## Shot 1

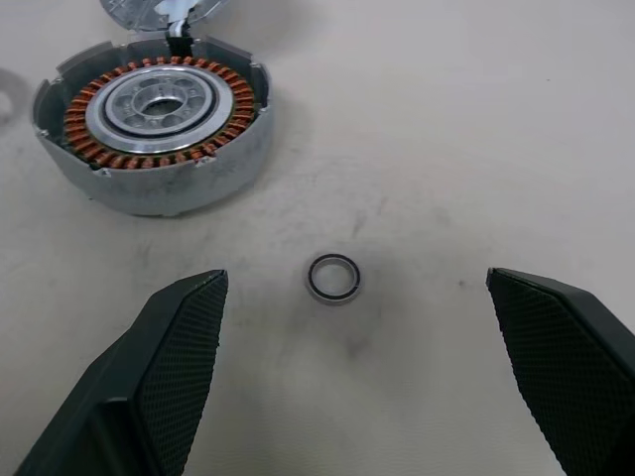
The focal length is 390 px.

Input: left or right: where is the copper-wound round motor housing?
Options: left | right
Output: left
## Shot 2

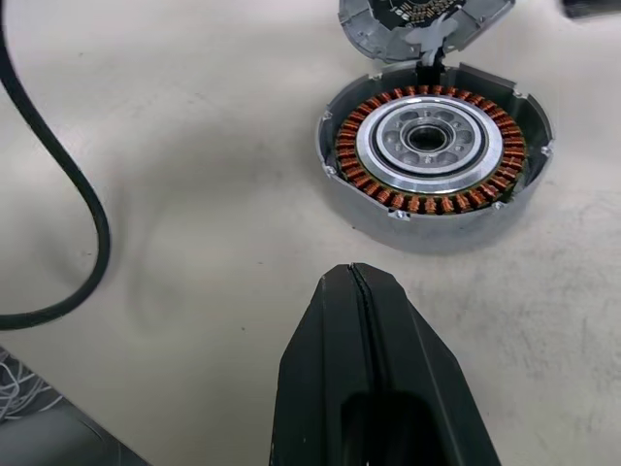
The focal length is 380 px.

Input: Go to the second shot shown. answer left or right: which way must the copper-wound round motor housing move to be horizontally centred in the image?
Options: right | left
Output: left
